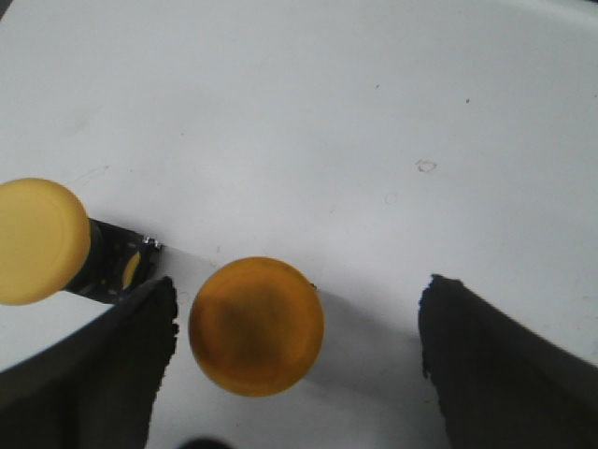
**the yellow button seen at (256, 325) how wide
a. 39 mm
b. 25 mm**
a. 39 mm

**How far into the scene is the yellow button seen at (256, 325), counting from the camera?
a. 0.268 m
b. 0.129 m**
b. 0.129 m

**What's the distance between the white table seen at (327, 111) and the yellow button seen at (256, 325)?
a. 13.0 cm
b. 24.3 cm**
a. 13.0 cm

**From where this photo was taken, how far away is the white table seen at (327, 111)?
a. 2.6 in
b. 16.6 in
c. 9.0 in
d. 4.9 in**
c. 9.0 in

